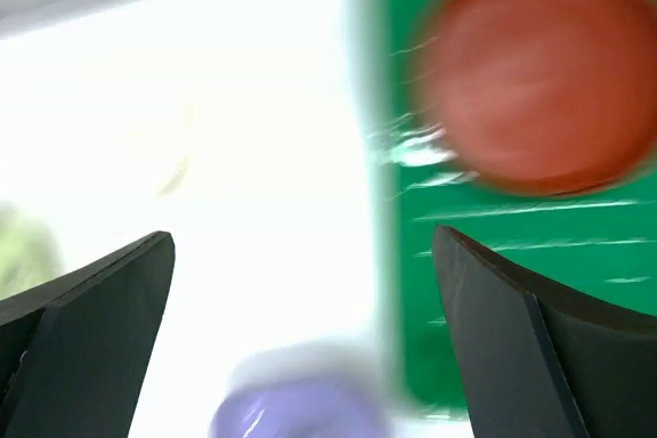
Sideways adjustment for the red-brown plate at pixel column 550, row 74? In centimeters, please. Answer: right 17.8cm
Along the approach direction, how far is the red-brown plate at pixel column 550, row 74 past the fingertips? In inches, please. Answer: 7.5in
